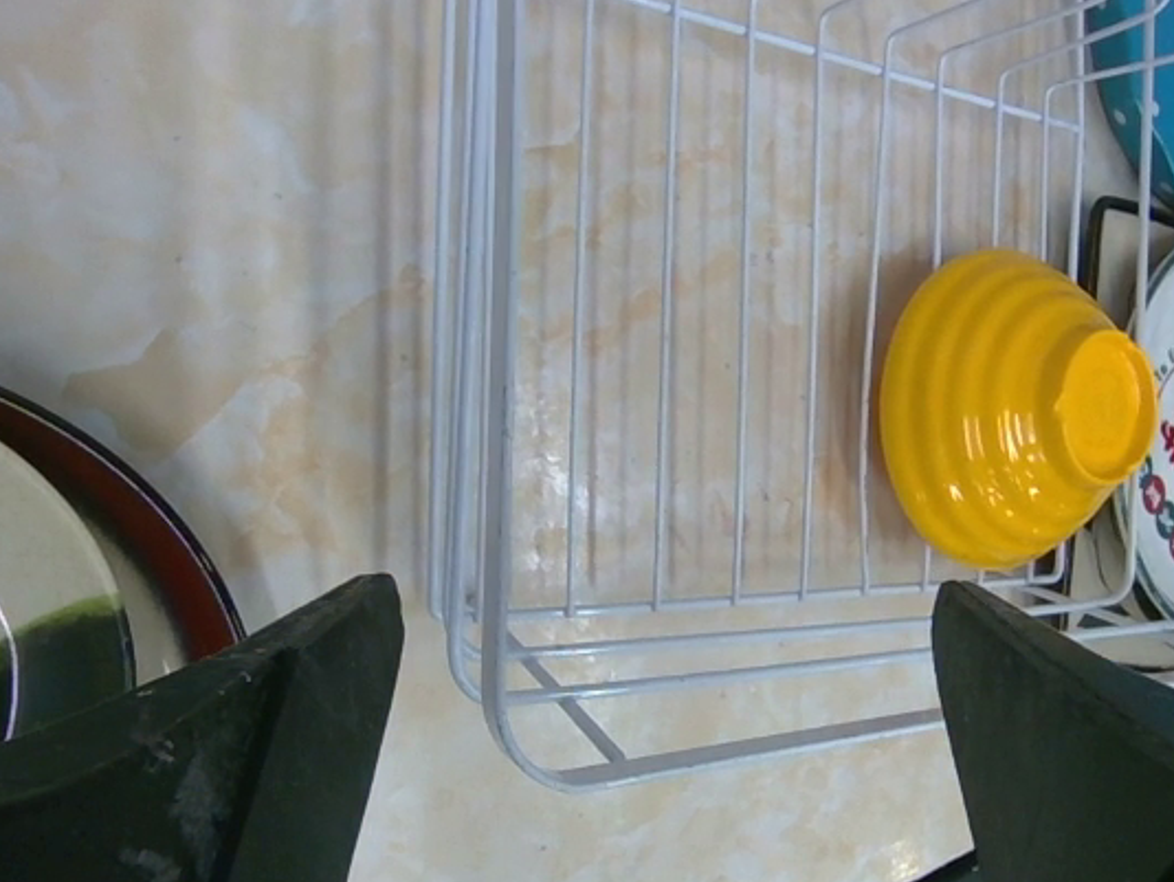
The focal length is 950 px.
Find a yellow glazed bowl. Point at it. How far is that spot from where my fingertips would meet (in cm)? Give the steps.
Where the fingertips would meet: at (659, 607), depth ≈ 14.9 cm
Yellow glazed bowl: at (1016, 397), depth ≈ 32.1 cm
Ahead = object depth - fingertip depth = 32.1 - 14.9 = 17.2 cm
Right of the fingertips ≈ 12.1 cm
Down from the fingertips ≈ -4.9 cm
Straight-line distance = √(ahead² + right² + down²) = √(17.2² + 12.1² + (-4.9)²) = 21.6 cm
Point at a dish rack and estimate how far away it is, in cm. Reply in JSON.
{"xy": [744, 130], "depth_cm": 34.7}
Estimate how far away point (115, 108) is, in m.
0.249
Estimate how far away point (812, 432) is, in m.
0.364
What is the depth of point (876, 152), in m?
0.378
